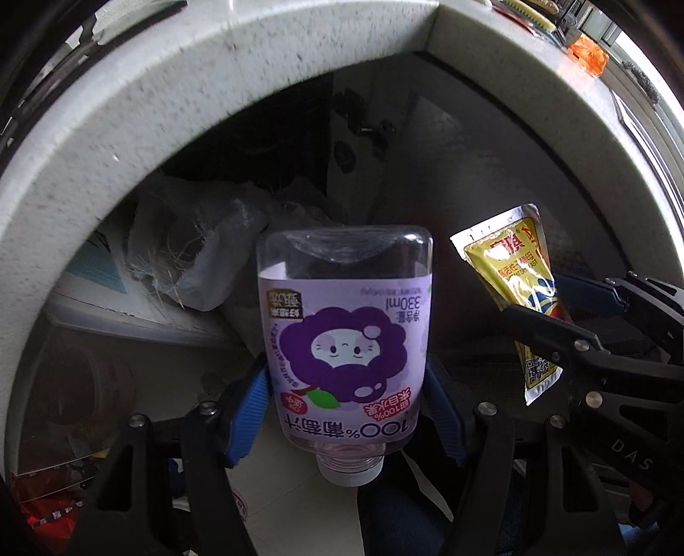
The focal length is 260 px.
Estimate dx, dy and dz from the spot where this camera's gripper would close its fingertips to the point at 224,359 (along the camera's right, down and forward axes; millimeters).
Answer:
(-365, 184, 578)

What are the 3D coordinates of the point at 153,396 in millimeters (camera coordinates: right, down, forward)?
(-640, 367, 638)

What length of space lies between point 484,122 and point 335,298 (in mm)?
179

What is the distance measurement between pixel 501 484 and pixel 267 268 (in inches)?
3.58

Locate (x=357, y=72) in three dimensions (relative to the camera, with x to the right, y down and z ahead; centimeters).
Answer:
(1.2, -22.0, 20.4)

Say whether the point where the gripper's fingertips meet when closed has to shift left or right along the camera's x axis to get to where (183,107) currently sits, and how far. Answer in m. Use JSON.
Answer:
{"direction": "left", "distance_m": 0.064}

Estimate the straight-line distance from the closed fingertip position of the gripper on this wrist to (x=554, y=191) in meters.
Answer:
0.19

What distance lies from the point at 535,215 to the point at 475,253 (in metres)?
0.06

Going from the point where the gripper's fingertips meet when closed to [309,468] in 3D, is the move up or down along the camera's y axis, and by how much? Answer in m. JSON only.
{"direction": "down", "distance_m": 0.533}

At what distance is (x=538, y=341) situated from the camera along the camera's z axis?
0.280ft

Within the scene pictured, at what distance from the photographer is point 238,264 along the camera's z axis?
35.9 cm

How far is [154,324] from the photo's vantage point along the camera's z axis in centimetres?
24.3

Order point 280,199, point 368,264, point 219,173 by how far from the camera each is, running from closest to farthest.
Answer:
point 368,264 → point 219,173 → point 280,199

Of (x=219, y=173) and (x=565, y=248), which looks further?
(x=219, y=173)

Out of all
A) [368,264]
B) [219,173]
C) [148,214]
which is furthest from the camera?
[219,173]

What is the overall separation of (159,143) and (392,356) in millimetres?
123

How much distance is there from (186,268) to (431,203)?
0.972 ft

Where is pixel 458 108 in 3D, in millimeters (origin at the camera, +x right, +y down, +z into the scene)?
(88, -139, 156)

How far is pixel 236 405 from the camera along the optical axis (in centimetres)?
7.2

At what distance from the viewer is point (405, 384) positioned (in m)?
0.09

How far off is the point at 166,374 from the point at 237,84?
2.877 feet

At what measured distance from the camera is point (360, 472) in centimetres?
9.8

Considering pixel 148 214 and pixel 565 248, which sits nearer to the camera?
pixel 565 248

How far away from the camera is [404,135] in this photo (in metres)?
0.23

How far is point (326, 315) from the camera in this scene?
8.1 cm

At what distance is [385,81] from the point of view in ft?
0.61

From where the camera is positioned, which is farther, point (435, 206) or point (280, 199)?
point (280, 199)
